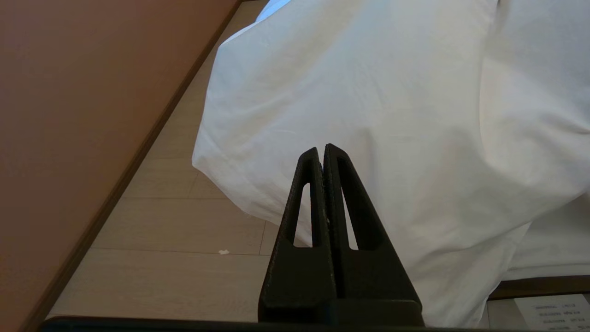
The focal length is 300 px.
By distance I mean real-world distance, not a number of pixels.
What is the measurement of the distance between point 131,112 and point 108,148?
18.2 centimetres

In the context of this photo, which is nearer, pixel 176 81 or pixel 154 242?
pixel 154 242

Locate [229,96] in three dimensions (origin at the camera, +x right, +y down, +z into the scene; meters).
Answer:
(-0.080, -0.088, 0.358)

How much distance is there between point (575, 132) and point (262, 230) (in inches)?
29.39

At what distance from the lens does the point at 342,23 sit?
12.46 inches

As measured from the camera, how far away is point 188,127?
1279 millimetres

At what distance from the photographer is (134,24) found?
44.91 inches

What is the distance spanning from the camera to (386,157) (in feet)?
0.921

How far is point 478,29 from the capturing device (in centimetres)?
28.7

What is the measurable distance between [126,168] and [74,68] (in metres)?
0.367

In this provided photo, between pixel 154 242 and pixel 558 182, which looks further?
pixel 154 242

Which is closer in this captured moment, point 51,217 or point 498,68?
point 498,68

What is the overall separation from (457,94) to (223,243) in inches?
30.26

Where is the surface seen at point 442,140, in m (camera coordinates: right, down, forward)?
(0.130, -0.026, 0.266)

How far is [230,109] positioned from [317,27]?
135 millimetres

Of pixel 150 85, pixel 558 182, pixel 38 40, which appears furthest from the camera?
pixel 150 85

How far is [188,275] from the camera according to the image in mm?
828

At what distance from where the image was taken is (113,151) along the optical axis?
40.97 inches

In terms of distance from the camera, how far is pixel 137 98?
3.806 feet

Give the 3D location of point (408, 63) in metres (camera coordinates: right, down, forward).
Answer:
(0.104, -0.098, 0.276)

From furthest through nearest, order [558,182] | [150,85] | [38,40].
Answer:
1. [150,85]
2. [38,40]
3. [558,182]

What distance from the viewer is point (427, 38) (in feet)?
0.909

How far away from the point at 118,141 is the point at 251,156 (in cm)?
92.4
